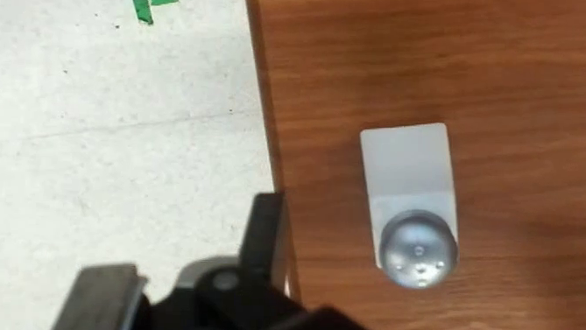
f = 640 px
Figure out whether the brown wood-grained table at (575, 38) or point (48, 289) is nearer the camera.
brown wood-grained table at (575, 38)

Tell me the distance from the camera to point (567, 90). Give it in meters. Leave out the unit.
0.252

Distance of point (236, 157) from the lens? Give it in meters. Leave out the unit.
1.143

Depth to point (231, 46), please. Give it in meters. Leave out the unit.
1.063

Give the depth of point (64, 169) relative to the camera. Give it in meters. Leave out the unit.
1.200

How far into the scene is point (209, 157), counting from the camera? Give it in meters. Leave out the unit.
1.150

